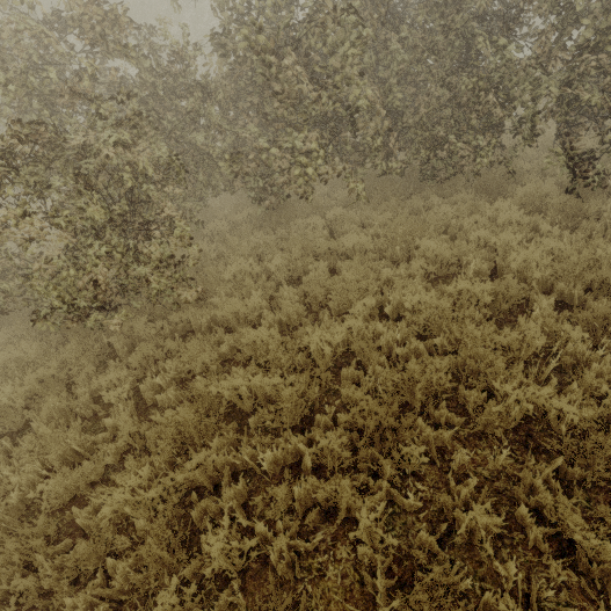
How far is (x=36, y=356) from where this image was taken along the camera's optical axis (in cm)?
616

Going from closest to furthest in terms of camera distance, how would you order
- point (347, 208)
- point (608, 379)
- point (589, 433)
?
point (589, 433)
point (608, 379)
point (347, 208)

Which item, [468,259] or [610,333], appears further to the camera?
[468,259]

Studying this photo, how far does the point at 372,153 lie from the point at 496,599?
7.67m

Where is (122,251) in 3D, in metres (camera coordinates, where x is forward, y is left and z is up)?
(5.51, 2.70, 0.82)

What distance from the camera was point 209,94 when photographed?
7.07m

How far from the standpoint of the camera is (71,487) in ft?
14.5

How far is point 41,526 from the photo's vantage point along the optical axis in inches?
163

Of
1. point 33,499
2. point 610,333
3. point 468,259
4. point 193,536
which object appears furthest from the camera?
point 468,259

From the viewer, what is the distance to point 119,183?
5614mm

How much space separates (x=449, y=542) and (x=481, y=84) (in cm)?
717

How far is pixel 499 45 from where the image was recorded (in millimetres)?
6285

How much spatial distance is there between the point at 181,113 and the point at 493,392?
7.96 metres

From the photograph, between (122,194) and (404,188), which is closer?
(122,194)

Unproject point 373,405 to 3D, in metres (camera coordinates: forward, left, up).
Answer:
(4.52, -0.84, -1.20)

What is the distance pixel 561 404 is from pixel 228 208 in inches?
349

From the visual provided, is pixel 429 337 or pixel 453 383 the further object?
pixel 429 337

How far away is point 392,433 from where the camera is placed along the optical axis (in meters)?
4.07

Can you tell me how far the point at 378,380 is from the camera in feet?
14.9

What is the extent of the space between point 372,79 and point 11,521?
391 inches

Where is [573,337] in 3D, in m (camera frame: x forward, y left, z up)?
(4.66, -3.41, -0.40)

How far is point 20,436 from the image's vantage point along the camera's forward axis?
544 cm

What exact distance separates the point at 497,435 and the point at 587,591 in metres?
1.30
